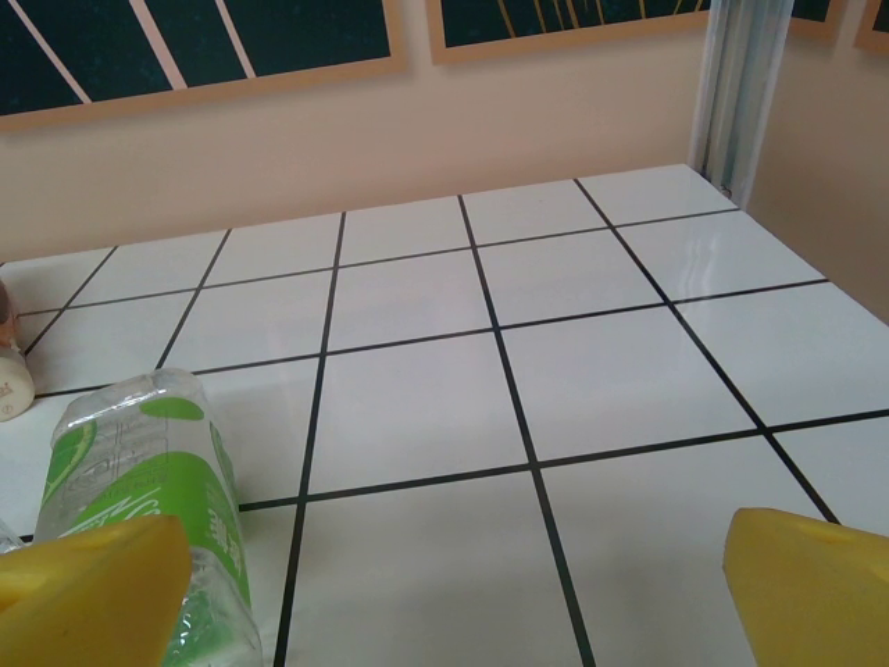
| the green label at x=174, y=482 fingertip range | 120 mm. |
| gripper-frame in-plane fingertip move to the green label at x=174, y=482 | Left: 88 mm, down: 46 mm. |
